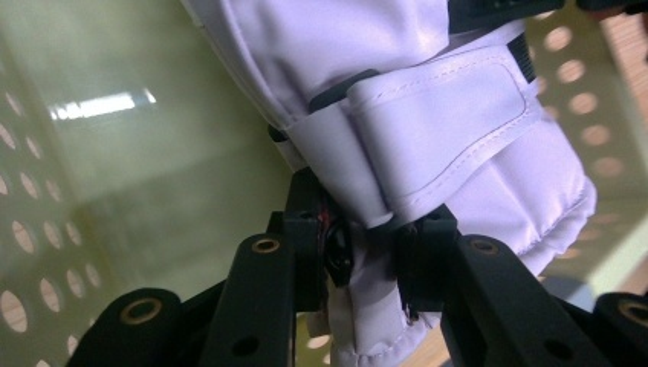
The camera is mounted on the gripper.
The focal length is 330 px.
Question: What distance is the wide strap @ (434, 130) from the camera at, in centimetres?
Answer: 7.9 cm.

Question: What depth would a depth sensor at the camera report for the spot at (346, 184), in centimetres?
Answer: 8.1 cm.

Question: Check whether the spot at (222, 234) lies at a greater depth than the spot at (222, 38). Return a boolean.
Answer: True

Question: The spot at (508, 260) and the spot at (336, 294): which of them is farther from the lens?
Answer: The spot at (336, 294).

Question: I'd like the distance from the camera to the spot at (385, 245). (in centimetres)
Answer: 8.8 cm.

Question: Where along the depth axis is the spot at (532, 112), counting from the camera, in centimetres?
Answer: 9.9 cm.

